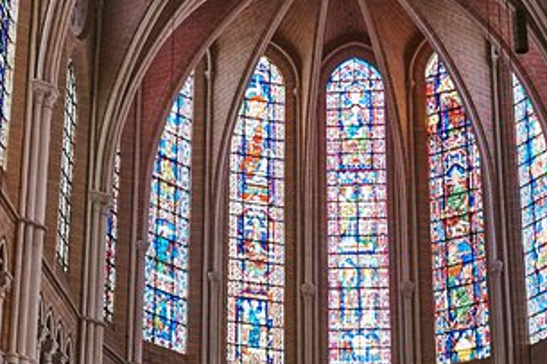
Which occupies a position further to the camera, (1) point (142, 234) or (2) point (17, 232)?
(1) point (142, 234)

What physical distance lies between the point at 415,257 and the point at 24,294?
1247 cm

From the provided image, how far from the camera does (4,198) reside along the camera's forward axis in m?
27.4

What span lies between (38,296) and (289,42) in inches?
516

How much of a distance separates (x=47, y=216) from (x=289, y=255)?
9.17 m

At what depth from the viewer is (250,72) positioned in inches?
1509

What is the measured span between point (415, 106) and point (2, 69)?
1366 cm

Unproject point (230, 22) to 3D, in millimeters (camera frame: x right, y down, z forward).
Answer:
(-983, -3646, 37455)

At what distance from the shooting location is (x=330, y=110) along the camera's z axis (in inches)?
1558

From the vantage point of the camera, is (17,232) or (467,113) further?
(467,113)

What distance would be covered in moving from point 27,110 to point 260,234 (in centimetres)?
1086

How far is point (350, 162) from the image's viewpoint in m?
39.1

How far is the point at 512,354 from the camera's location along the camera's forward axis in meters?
35.1

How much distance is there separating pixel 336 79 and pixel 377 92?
108cm

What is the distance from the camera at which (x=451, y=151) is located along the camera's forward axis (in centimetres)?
3843

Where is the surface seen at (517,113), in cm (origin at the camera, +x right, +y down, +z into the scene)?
(543, -152, 3709)

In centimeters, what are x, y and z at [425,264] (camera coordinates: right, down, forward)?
(347, 189, 3781)

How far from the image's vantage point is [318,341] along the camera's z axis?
3733cm

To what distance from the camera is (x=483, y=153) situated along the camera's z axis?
3703cm

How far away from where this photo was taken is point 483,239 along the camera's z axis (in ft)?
121

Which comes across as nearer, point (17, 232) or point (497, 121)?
point (17, 232)
